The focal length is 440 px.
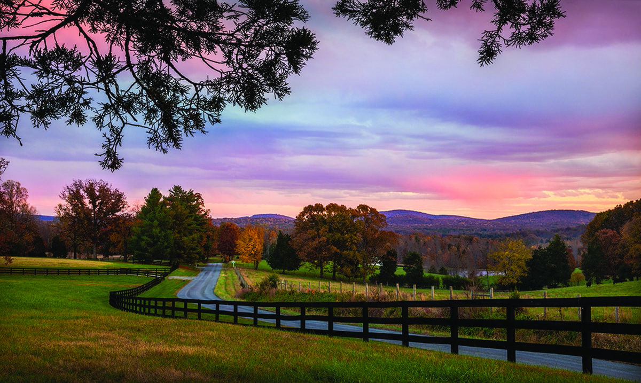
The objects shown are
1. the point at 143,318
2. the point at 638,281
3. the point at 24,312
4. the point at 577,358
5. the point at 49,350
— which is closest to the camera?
the point at 49,350

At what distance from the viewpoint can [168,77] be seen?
8609mm

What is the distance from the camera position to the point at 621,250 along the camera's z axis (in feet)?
249

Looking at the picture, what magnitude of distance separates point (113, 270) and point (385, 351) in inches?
2788

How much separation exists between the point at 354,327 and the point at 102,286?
39.5 meters

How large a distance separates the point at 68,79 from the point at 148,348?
5.67m

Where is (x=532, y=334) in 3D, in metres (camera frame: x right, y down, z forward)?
(8.22, 5.52, 17.12)

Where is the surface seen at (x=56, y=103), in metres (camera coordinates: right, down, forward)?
(-5.13, -1.71, 8.59)

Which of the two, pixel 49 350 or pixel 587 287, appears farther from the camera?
pixel 587 287

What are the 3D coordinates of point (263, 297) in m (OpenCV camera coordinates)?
(-5.12, 9.48, 39.44)

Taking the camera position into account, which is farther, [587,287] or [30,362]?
[587,287]

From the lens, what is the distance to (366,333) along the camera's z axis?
1126 cm

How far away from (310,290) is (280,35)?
31.8 metres

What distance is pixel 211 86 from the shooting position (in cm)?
823

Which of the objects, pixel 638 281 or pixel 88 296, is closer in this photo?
pixel 88 296

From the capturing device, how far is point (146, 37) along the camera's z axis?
7.85 m

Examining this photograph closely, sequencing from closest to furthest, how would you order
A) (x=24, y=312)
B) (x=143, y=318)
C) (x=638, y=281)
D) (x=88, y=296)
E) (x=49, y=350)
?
1. (x=49, y=350)
2. (x=143, y=318)
3. (x=24, y=312)
4. (x=88, y=296)
5. (x=638, y=281)

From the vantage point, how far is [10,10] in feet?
25.1

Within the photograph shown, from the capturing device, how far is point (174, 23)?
25.0 feet

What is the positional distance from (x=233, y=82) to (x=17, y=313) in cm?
1883

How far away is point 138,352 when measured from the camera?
354 inches

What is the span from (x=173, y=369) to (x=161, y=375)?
0.34 metres

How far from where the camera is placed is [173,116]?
8578 millimetres
